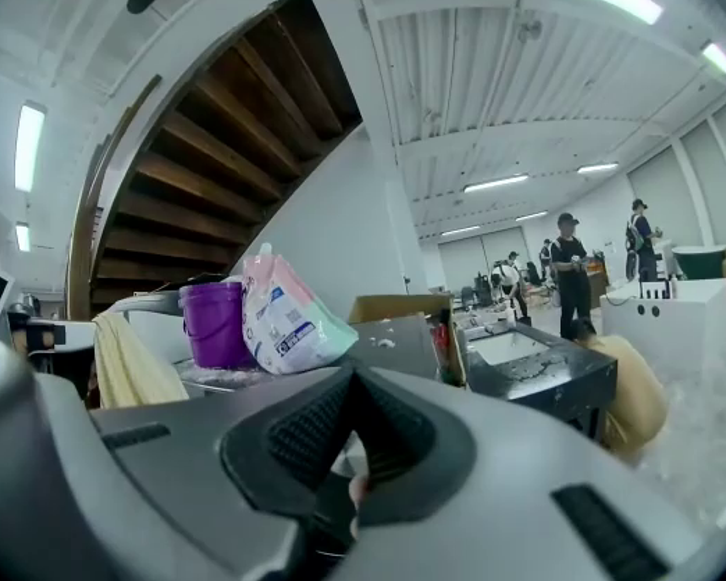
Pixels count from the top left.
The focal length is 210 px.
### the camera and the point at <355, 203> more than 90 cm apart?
Yes.

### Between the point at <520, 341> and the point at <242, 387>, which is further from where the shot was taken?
The point at <520, 341>.

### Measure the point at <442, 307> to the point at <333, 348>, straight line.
91.2 cm.

